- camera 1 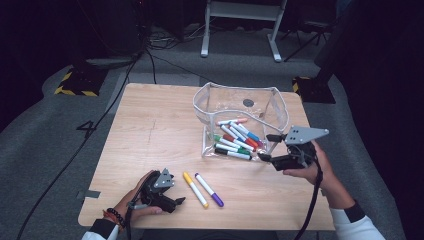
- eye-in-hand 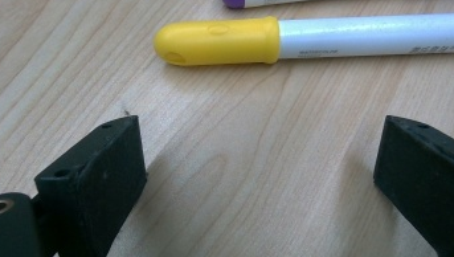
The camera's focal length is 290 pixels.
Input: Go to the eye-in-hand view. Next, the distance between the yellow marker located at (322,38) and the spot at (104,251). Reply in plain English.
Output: Straight-line distance, the yellow marker located at (322,38) to the spot at (104,251): 3.9 inches.
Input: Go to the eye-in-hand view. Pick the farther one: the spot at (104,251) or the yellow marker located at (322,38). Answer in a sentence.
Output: Given the spot at (104,251) and the yellow marker located at (322,38), the farther one from the lens is the yellow marker located at (322,38).
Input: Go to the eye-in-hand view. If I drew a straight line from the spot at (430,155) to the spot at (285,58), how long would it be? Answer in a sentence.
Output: Going straight from the spot at (430,155) to the spot at (285,58) covers 2.8 inches.
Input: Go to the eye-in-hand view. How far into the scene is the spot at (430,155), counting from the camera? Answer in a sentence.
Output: Measured from the camera, the spot at (430,155) is 2.5 inches away.
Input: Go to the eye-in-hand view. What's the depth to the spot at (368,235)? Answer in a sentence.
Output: As far as I can tell, the spot at (368,235) is 3.5 inches from the camera.
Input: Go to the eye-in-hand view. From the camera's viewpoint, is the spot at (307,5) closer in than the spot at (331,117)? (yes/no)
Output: No
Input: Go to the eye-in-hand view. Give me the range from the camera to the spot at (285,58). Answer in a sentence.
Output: The spot at (285,58) is at a depth of 4.7 inches.
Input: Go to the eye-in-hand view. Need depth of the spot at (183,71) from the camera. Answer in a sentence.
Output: As far as I can tell, the spot at (183,71) is 4.7 inches from the camera.
